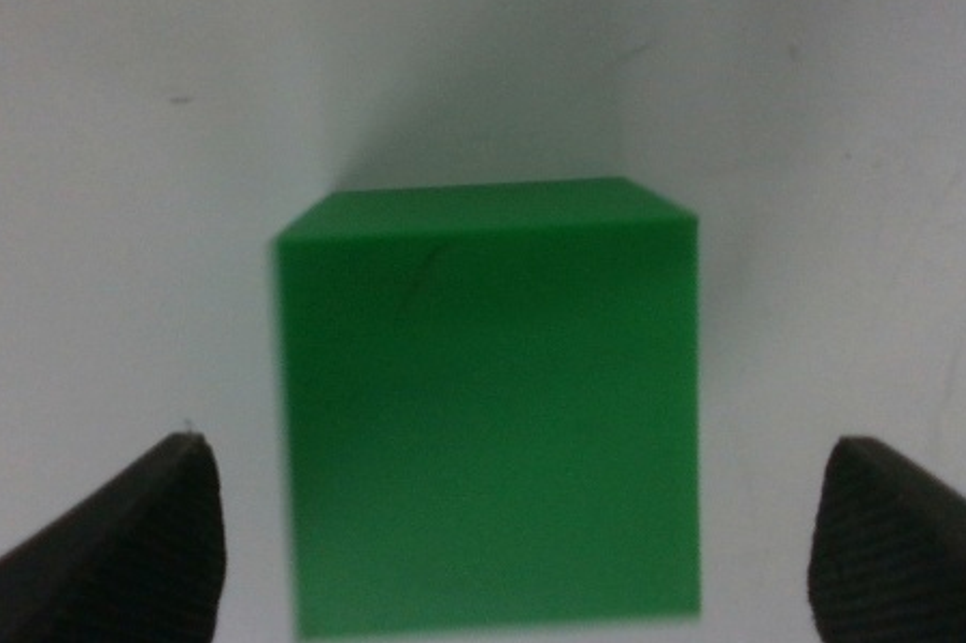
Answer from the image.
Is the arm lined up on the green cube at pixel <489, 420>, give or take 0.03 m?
yep
